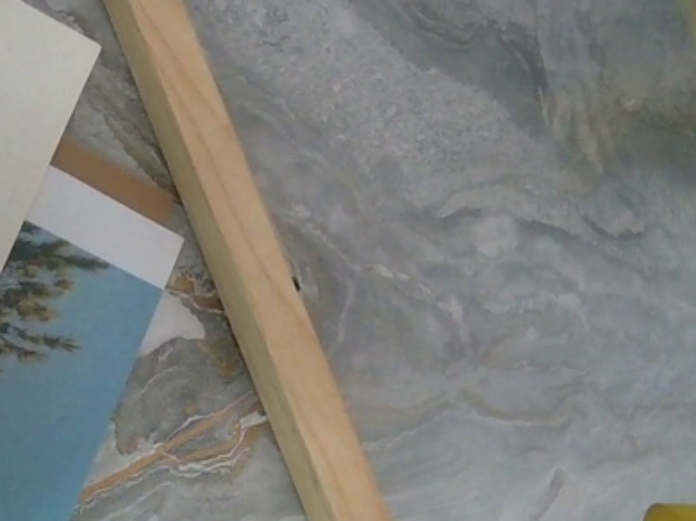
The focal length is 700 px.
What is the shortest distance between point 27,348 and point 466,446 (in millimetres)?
139

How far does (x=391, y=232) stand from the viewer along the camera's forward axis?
9.13 inches

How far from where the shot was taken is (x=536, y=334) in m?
0.259

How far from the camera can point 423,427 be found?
0.219m

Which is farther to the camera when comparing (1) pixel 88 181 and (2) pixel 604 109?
(2) pixel 604 109

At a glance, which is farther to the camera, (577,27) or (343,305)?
(577,27)

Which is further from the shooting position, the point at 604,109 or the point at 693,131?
the point at 693,131

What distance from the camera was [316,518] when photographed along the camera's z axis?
185 mm

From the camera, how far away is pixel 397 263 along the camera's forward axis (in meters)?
0.230

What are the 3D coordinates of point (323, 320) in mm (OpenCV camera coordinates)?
(-7, 18, 208)

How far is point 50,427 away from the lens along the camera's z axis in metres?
0.153

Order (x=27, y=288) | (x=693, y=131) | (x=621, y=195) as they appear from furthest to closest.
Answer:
1. (x=693, y=131)
2. (x=621, y=195)
3. (x=27, y=288)

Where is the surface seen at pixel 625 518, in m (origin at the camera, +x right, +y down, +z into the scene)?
(0.101, 0.094, 0.262)

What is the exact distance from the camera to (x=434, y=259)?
0.240m

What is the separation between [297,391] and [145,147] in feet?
0.257

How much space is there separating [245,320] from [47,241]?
0.054 meters

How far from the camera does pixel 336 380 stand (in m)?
0.205

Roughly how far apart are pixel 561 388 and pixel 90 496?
17.2 centimetres

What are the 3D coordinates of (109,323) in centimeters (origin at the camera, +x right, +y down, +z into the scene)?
(-5.9, 1.6, 16.8)

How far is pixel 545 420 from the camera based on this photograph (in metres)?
0.251

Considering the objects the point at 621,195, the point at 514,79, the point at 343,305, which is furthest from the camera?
the point at 621,195

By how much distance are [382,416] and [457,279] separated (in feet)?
0.192

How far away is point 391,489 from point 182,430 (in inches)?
2.68
